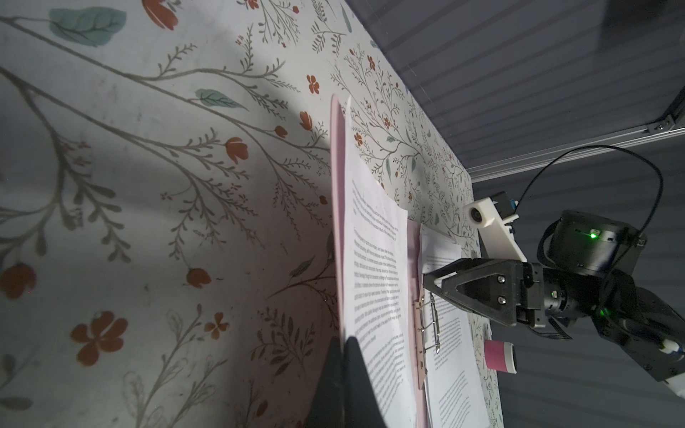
farther from viewpoint the clip at [432, 325] vs the surface at [385, 327]	clip at [432, 325]
farther from viewpoint the surface at [493, 185] vs the surface at [308, 98]	surface at [493, 185]
farther from viewpoint the surface at [105, 172] vs the surface at [299, 301]	surface at [299, 301]
distance the surface at [385, 327] to the clip at [432, 325] (centimeters)	16.9
3D dist the surface at [493, 185] to the surface at [299, 301] (centimeters)	84.8
the surface at [76, 412] distance to camera (centimeters)	8.7
